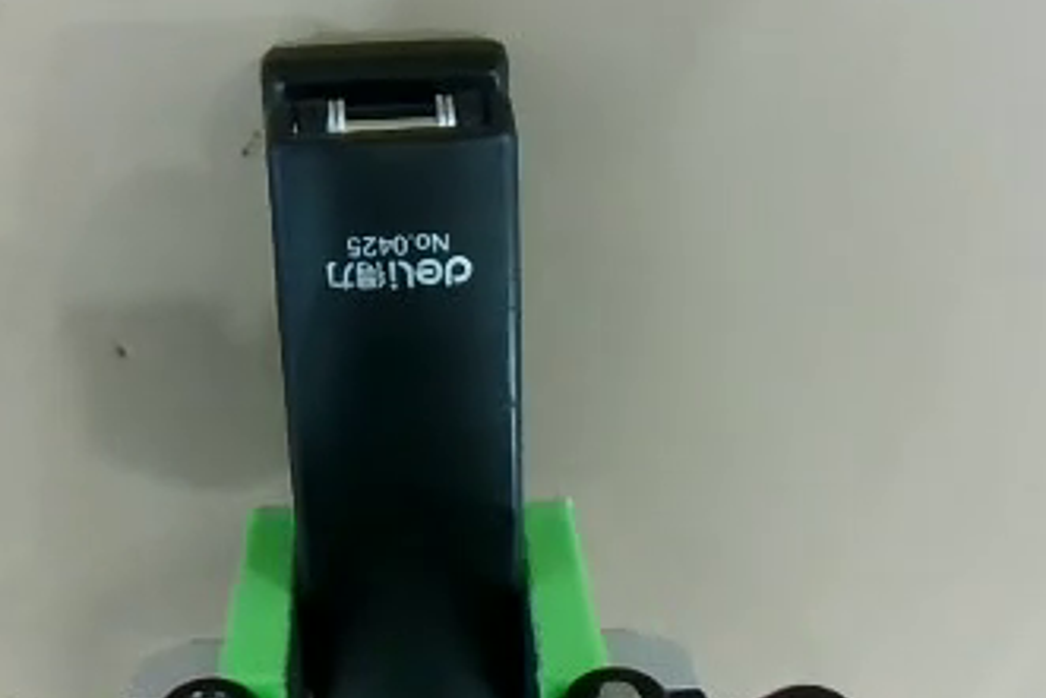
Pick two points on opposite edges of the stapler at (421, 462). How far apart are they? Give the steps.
Actual span ≈ 2.5 cm
Edge pixels: (291, 468), (519, 458)
Span in pixels = √((519 - 291)² + (468 - 458)²) = 228 px
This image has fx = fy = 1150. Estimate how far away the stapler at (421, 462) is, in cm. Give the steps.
Depth = focal length · actual span / span in pixels = 1150 · 2.5 / 228 = 12.6 cm
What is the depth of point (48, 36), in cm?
14.8
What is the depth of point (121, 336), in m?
0.17
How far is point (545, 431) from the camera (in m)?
0.18
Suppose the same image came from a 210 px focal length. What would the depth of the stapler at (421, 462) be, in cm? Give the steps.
Depth = focal length · actual span / span in pixels = 210 · 2.5 / 228 = 2.3 cm
